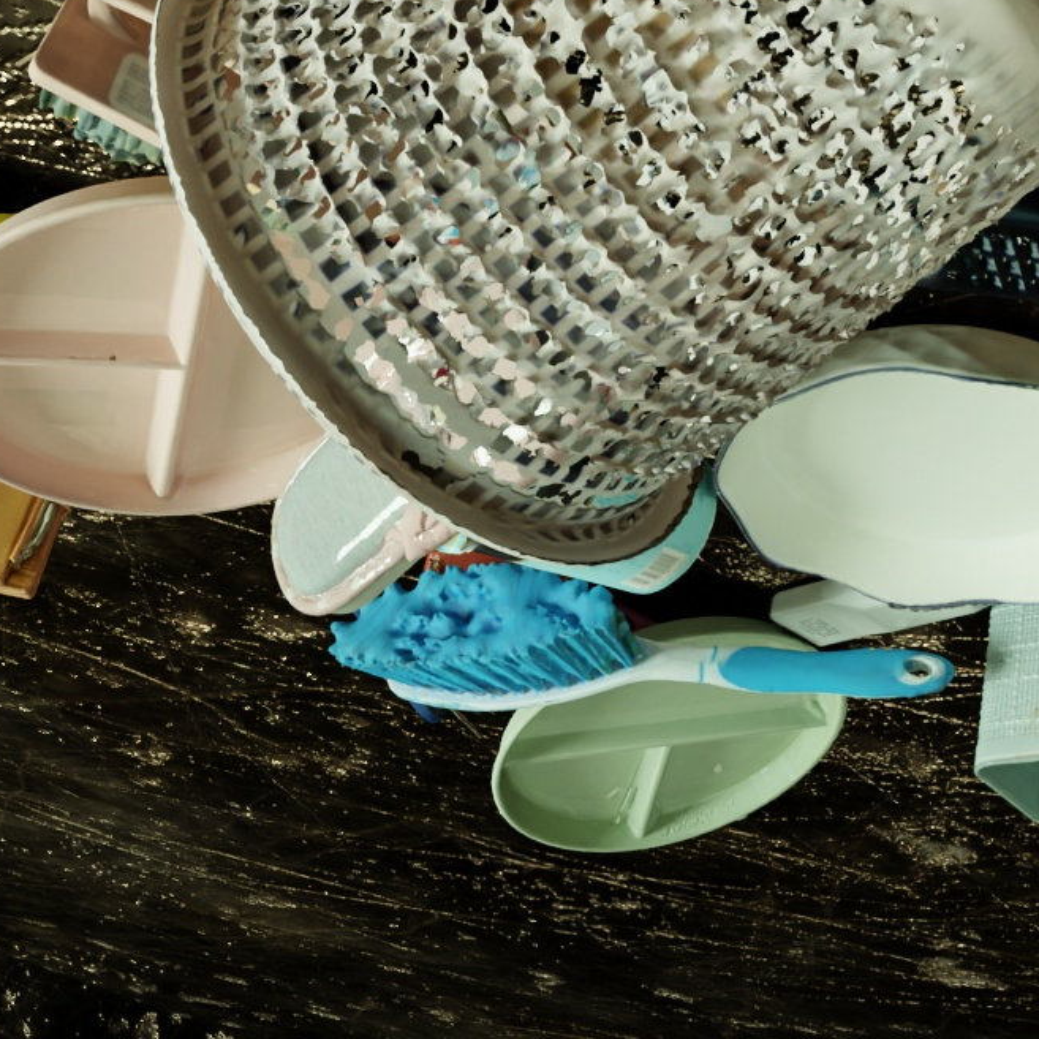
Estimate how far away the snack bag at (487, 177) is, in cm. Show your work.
Opposite edges: (398, 160), (565, 160)
Actual size ≈ 6.7 cm
Size in the image = 565 − 398 = 167 px
Focal length ≈ 1450 px
Depth = focal length × actual size ÷ size in the image = 1450 × 6.7 ÷ 167 = 58.2 cm
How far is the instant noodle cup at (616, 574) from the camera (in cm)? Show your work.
Opposite edges: (432, 563), (716, 484)
Actual size ≈ 14.1 cm
Size in the image = √((716 − 432)² + (563 − 484)²) = 295 px
Depth = focal length × actual size ÷ size in the image = 1450 × 14.1 ÷ 295 = 69.3 cm
